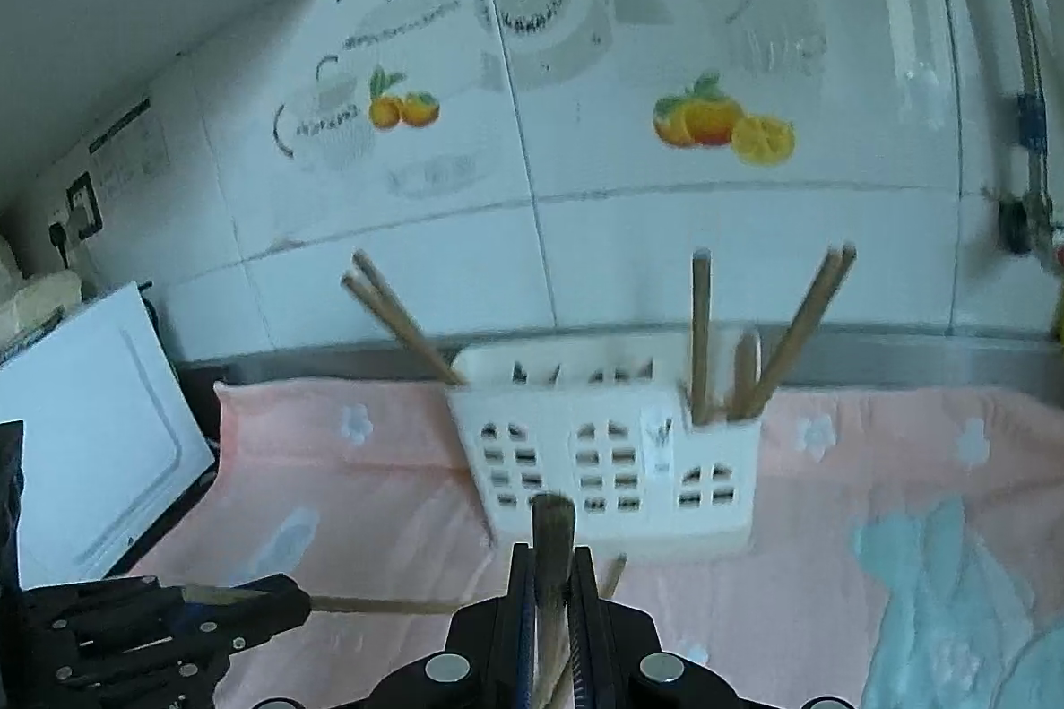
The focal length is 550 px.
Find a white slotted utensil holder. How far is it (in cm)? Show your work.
Pixel: (587, 419)
Edge pixels: (468, 457), (758, 440)
Apparent span = sqrt((758 - 468)**2 + (457 - 440)**2) = 290 px
Actual span ~ 18.4 cm
Depth = focal length * actual span / apparent span = 550 * 18.4 / 290 = 34.9 cm
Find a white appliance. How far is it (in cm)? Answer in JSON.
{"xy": [114, 447], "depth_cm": 45.0}
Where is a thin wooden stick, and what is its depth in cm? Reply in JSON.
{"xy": [836, 265], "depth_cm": 20.7}
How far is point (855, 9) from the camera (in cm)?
24.8
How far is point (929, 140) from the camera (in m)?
0.281
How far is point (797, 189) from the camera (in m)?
0.337
